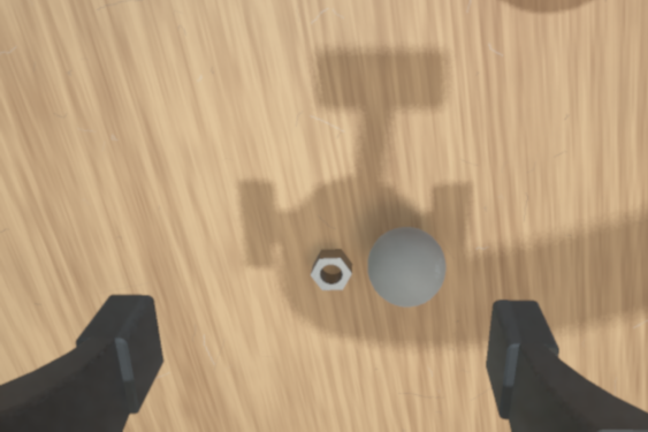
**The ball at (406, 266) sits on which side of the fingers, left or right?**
right

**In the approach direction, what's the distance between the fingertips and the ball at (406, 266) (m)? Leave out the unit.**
0.116

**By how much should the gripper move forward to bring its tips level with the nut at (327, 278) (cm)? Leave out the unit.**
14.7

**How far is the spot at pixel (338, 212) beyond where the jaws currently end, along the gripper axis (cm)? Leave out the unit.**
15.3

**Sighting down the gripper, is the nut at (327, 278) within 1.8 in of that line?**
no

